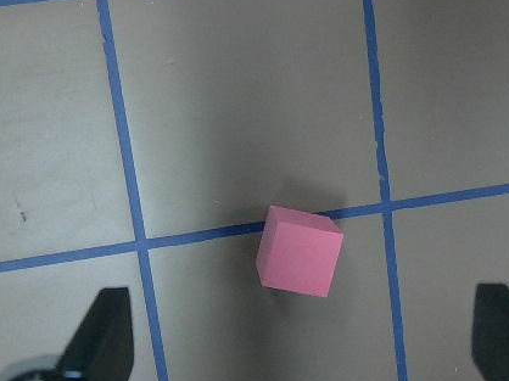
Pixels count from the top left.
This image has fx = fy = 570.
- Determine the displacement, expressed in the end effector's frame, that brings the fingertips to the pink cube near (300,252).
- 1.6 cm to the right, 10.7 cm down and 31.1 cm forward
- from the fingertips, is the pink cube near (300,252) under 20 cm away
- No
